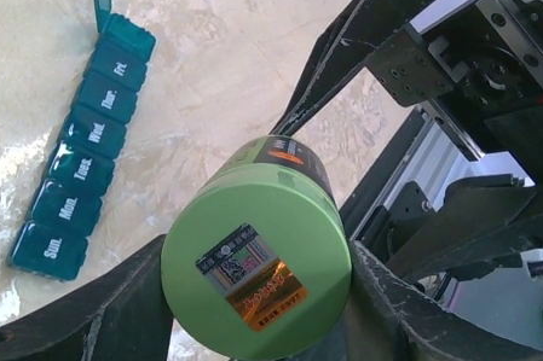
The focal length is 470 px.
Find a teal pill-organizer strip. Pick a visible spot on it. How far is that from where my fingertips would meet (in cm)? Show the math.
Where the fingertips would meet: pixel (258, 249), depth ≈ 14.8 cm
Teal pill-organizer strip: pixel (63, 215), depth ≈ 29.1 cm
Ahead = object depth - fingertip depth = 29.1 - 14.8 = 14.3 cm
Right of the fingertips ≈ -12.9 cm
Down from the fingertips ≈ 0.3 cm
Distance = √(ahead² + right² + down²) = √(14.3² + (-12.9)² + 0.3²) = 19.3 cm
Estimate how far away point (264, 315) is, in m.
0.122
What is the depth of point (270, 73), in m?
0.490
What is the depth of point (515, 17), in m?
0.167
